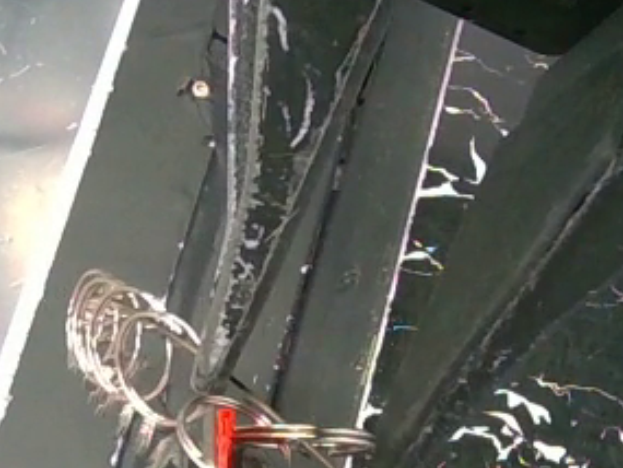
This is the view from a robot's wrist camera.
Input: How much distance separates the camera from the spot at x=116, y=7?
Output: approx. 456 mm
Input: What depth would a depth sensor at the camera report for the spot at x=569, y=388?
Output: approx. 405 mm
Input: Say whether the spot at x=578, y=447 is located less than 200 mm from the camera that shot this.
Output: nope
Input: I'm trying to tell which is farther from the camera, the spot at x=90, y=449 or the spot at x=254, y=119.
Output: the spot at x=90, y=449
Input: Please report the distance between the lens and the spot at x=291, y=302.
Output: approx. 412 mm
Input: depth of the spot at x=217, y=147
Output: approx. 426 mm
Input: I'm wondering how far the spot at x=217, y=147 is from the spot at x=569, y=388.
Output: approx. 203 mm
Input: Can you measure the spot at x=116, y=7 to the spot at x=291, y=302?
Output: approx. 182 mm
